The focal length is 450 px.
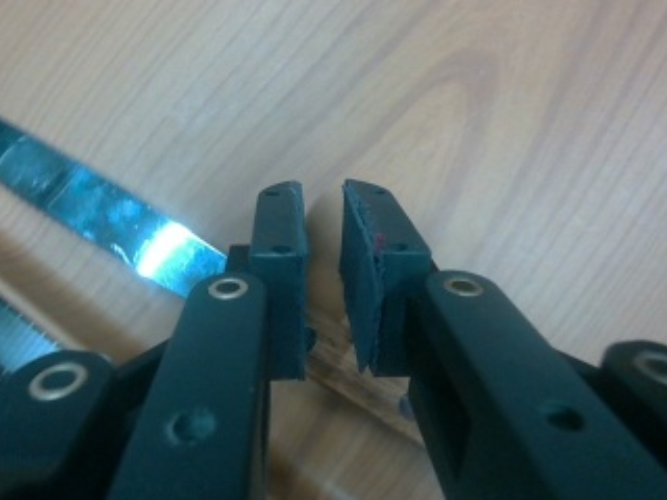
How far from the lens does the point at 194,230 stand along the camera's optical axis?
132 mm

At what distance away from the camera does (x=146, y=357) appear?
7.2cm

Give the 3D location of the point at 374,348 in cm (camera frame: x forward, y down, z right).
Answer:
(9.0, 2.0, 0.8)

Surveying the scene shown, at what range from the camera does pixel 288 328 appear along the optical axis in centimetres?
8.7

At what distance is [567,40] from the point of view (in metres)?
0.143

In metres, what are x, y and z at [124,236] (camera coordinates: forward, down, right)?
(0.125, -0.004, -0.061)

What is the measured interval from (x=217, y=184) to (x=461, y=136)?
0.075m

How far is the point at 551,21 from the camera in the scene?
5.63 inches

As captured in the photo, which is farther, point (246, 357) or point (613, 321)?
point (613, 321)

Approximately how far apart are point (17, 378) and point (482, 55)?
144mm

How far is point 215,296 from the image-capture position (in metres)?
0.074

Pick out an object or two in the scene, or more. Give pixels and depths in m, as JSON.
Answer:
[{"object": "knife", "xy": [76, 203], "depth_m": 0.125}]

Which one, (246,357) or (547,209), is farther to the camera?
(547,209)

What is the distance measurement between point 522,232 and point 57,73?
147 mm

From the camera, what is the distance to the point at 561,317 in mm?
134

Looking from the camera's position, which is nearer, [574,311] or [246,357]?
[246,357]

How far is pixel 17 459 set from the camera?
1.85 inches

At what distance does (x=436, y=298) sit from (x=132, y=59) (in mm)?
116
